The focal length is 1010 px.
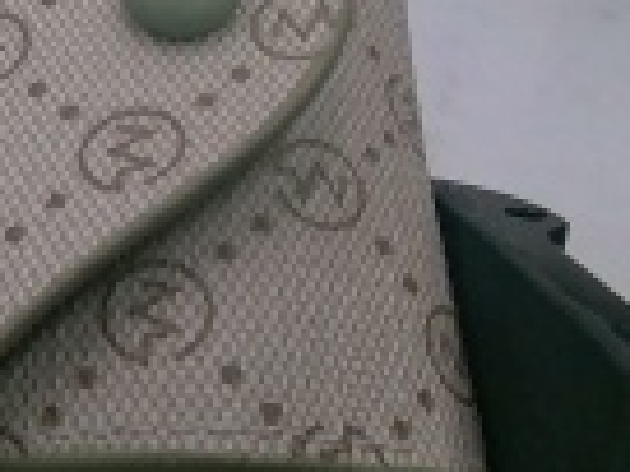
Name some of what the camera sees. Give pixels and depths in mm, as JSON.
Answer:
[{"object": "pouch", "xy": [150, 127], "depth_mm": 76}]

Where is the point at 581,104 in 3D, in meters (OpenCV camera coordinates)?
(0.057, -0.029, 0.247)

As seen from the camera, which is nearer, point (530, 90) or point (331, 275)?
point (331, 275)

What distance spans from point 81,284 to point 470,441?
0.117 ft

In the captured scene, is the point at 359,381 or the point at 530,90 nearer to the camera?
the point at 359,381

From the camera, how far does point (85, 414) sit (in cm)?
7.4

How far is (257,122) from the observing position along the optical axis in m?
0.077

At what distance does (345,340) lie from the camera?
0.268ft

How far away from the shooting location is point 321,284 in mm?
82

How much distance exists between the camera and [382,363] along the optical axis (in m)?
0.083

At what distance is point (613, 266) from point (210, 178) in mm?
165

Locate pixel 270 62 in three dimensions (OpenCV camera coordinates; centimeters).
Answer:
(-0.4, -1.3, 7.9)

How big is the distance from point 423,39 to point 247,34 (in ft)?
0.581

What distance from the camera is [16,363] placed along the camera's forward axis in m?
0.075

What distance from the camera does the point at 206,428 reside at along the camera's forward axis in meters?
0.075

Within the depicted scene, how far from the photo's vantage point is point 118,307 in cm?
7.7
